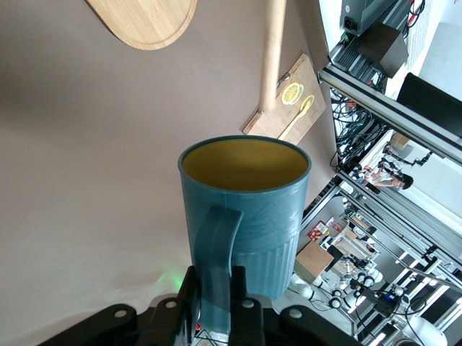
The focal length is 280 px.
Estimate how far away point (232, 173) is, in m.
0.204
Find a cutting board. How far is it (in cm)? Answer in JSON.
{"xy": [146, 24], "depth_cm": 35.6}
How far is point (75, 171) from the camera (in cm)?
43.6
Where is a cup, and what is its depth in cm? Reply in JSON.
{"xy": [244, 183], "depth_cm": 20.7}
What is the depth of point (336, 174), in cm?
178.0
